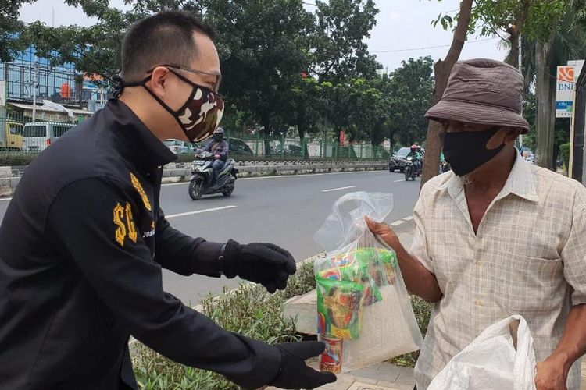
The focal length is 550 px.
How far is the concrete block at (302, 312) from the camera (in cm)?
399.8
